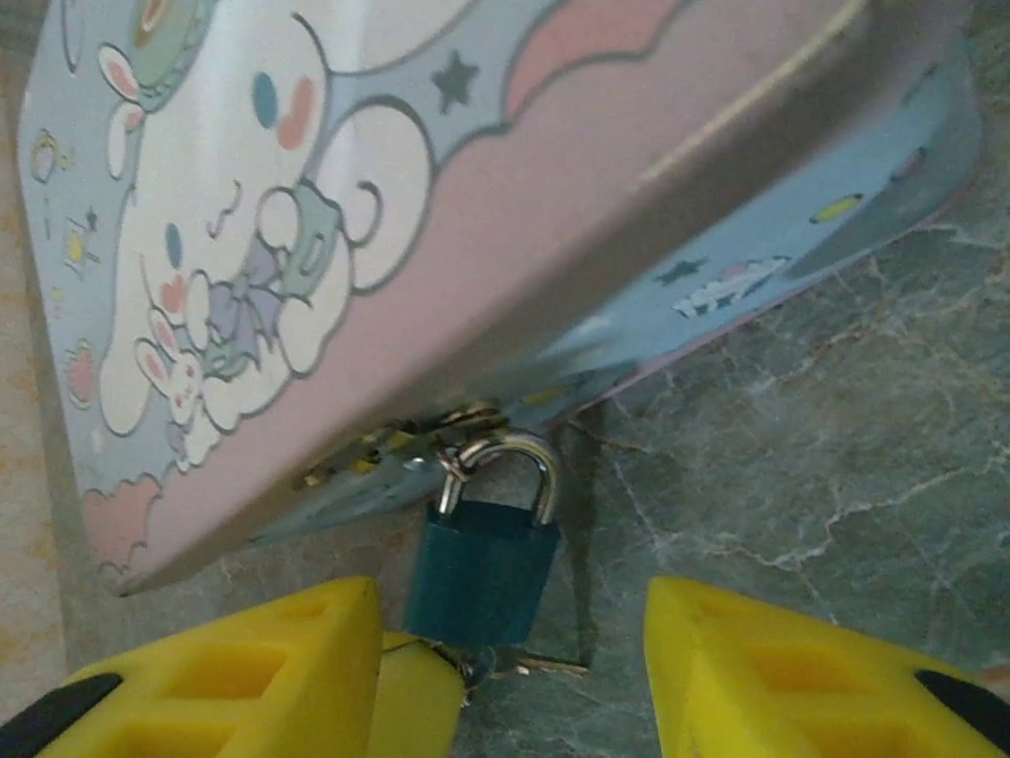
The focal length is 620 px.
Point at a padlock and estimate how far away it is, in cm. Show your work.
Location: (485, 556)
Endpoints: (427, 524), (553, 554)
Size in the image = sqrt((553 - 427)^2 + (554 - 524)^2) = 130 px
Actual size: about 2.5 cm
Distance = focal length * actual size / size in the image = 620 * 2.5 / 130 = 11.9 cm
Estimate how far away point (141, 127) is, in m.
0.11
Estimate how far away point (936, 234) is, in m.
0.10
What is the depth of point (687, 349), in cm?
11.8
